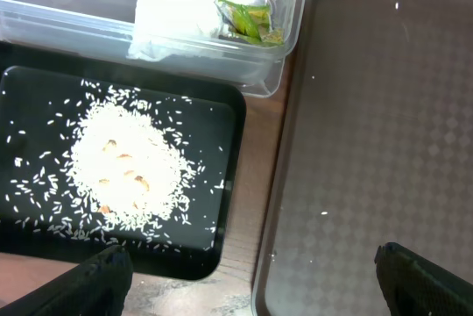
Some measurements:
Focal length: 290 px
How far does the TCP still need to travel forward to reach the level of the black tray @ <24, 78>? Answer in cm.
23.6
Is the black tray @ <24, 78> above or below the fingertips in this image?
above
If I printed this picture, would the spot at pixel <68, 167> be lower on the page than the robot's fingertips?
no
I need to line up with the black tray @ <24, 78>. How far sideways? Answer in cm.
24.2 to the left
